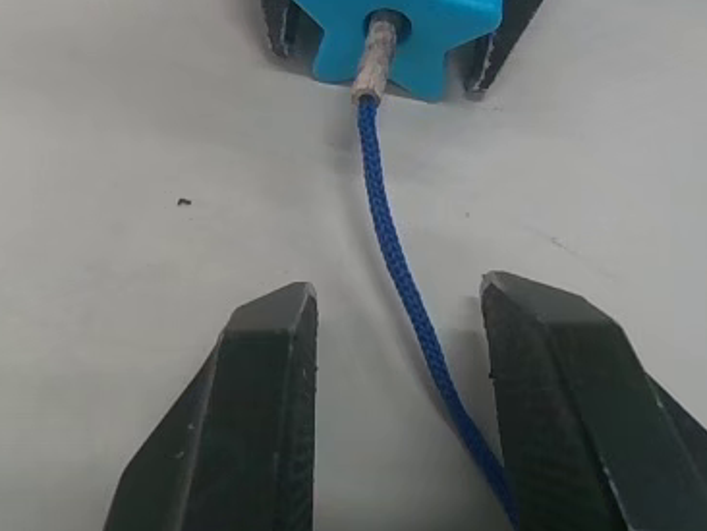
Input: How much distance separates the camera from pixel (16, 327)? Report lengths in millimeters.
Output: approx. 99 mm
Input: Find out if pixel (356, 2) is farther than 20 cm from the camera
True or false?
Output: false
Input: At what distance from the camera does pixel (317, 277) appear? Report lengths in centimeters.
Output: approx. 10.7 cm
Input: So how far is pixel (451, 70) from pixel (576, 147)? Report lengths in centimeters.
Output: approx. 2.5 cm
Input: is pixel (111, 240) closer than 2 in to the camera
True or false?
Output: false
